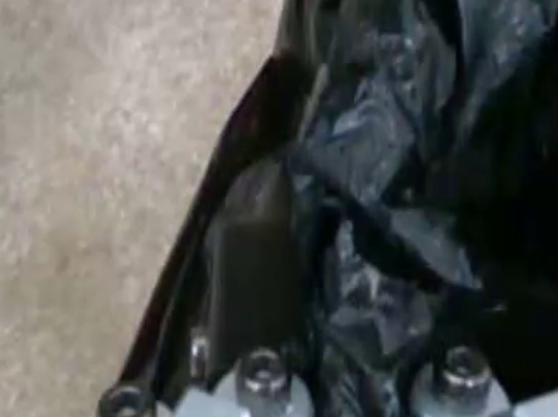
Q1. How far does the camera sit from the spot at (2, 267), in millimetres?
A1. about 328mm

Q2. In three-dimensional space, how far apart are the spot at (14, 139) and the spot at (72, 79), in millimetres?
A2. about 40mm

Q3. Is the spot at (14, 139) nearer the camera than the spot at (430, 83), or is it the reverse?
A3. the spot at (430, 83)

Q4. Tell me the distance between the camera and the spot at (72, 79). I need it in millimetres.
A4. about 362mm

Q5. Give me the direct distance from the spot at (2, 267) to the spot at (51, 121). I need it in millimetres.
A5. about 63mm

Q6. Work out how far the spot at (430, 83) is from the spot at (73, 354). I need it in millimetres.
A6. about 244mm

